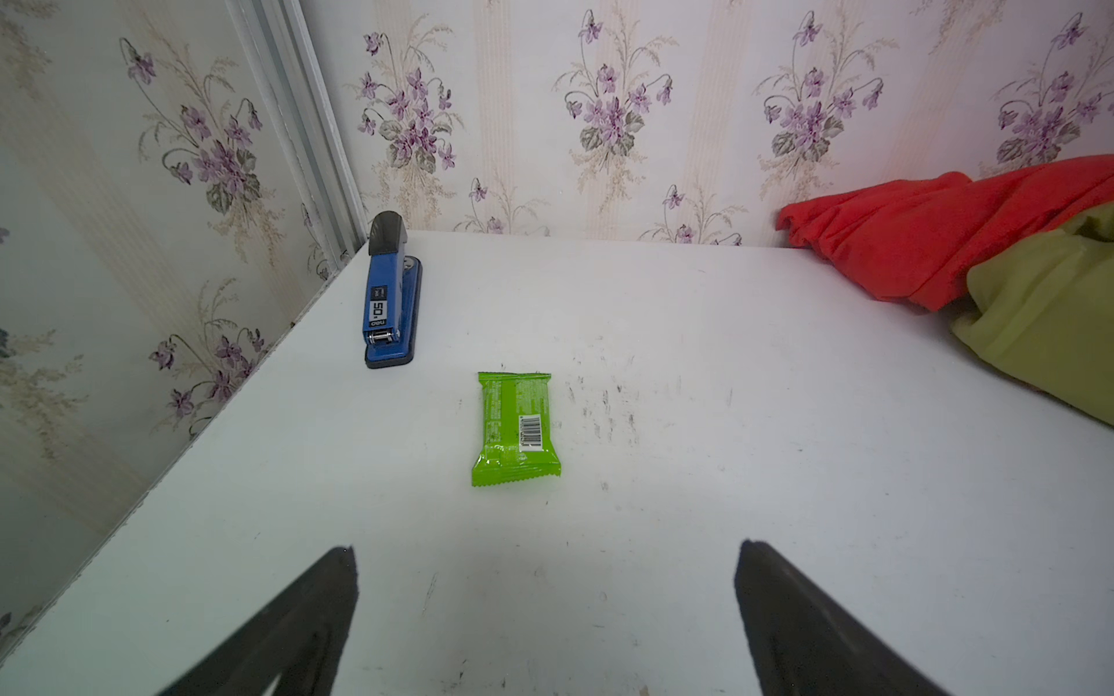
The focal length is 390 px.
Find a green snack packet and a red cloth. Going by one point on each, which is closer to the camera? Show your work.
Green snack packet: pixel (516, 455), depth ≈ 24.0 cm
Red cloth: pixel (903, 235), depth ≈ 35.4 cm
Depths: 24.0 < 35.4
Closer: green snack packet
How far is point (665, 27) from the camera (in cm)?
38.8
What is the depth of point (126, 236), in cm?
27.7
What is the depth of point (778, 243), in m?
0.48
